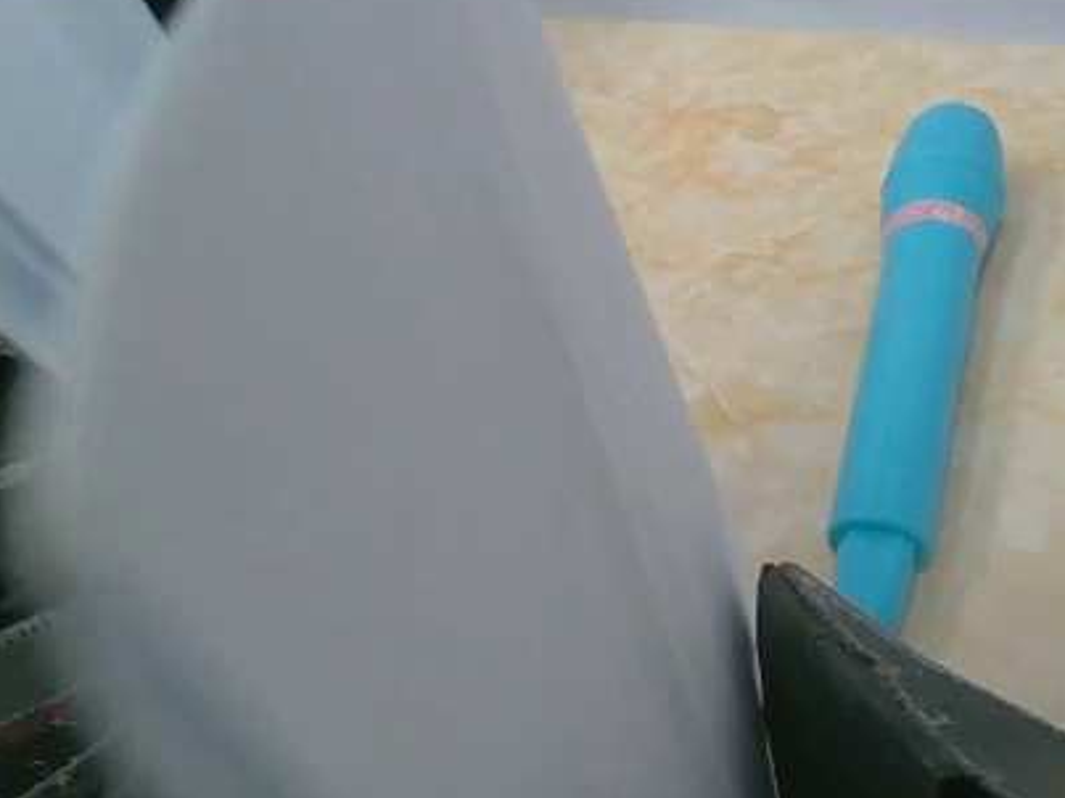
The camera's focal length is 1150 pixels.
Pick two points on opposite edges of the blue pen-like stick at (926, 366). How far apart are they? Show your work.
Physical size ≈ 3.3 cm
Opposite edges: (865, 354), (964, 374)
Size in pixels = √((964 - 865)² + (374 - 354)²) = 101 px
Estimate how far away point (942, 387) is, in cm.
37.4
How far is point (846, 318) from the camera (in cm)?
44.9
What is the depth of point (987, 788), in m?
0.08
